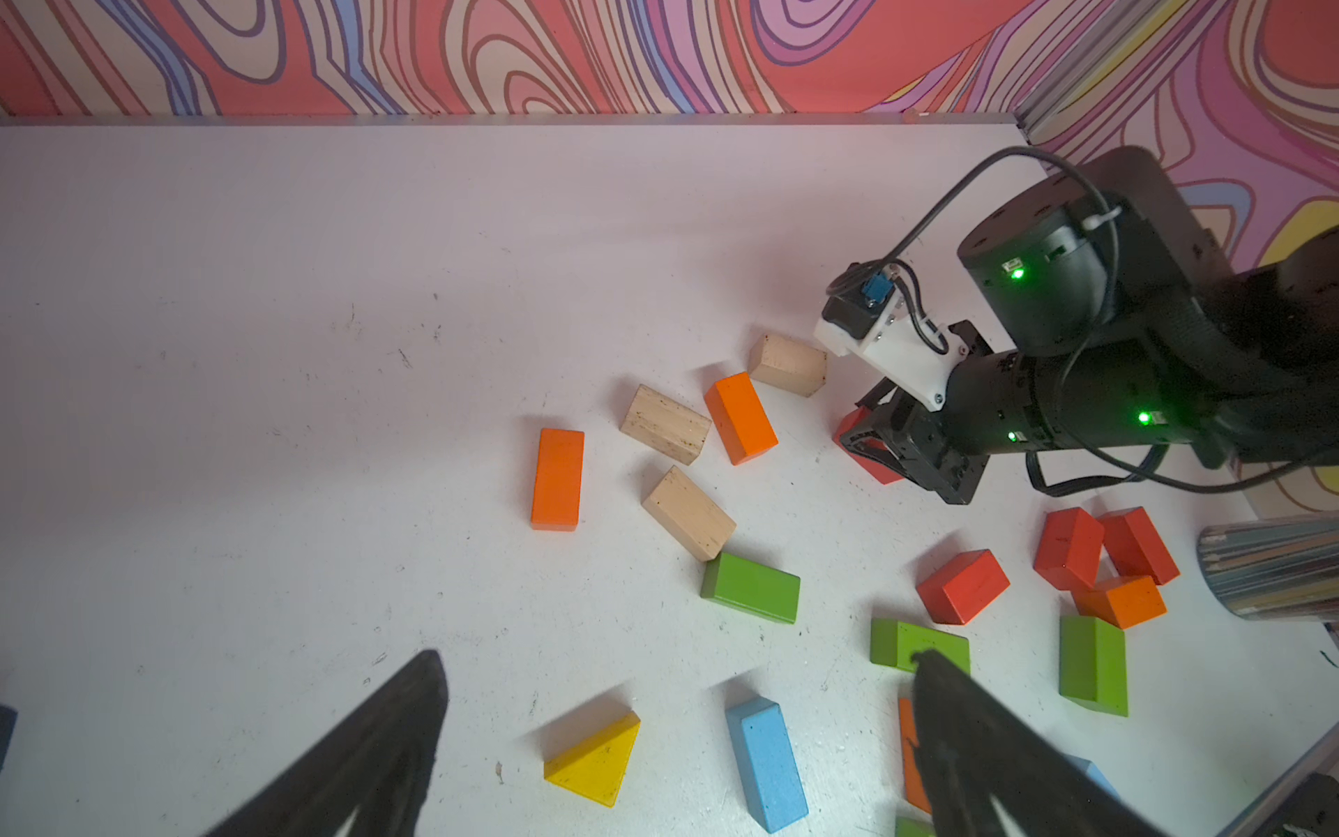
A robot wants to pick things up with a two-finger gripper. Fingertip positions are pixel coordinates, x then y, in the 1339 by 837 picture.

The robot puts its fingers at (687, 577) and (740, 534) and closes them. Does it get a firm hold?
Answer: Yes

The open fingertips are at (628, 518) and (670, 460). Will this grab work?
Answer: No

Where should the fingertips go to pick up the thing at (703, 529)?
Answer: [[683, 601], [738, 520]]

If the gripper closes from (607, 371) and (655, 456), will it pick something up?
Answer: No

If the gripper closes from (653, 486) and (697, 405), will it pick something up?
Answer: No

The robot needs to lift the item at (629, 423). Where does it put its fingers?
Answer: [[616, 404], [709, 456]]

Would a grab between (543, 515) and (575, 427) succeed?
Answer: No

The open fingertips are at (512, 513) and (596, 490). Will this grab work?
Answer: Yes

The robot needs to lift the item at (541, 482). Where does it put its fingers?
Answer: [[520, 482], [593, 487]]

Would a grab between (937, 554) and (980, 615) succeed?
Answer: Yes

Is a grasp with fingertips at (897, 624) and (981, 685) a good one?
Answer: No

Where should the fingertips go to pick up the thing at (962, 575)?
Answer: [[928, 543], [983, 632]]

